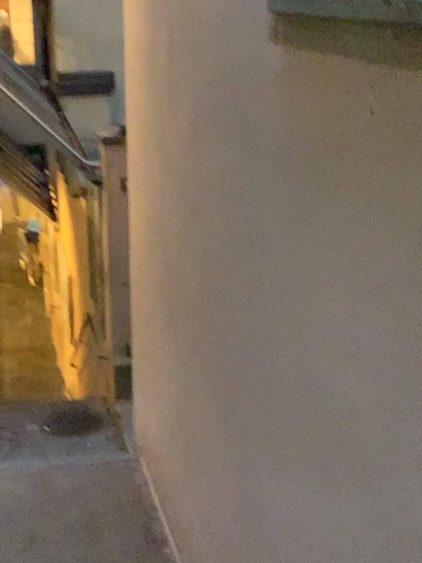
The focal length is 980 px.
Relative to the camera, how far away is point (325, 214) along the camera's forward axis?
8.30 ft

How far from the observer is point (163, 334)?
498 centimetres

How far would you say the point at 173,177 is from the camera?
4472 millimetres

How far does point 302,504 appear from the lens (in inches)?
116

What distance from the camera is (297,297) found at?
9.32 ft

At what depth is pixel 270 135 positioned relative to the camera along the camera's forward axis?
2974 mm

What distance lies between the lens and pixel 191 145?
408cm

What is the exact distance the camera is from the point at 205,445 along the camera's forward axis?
168 inches

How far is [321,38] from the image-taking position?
2496 millimetres
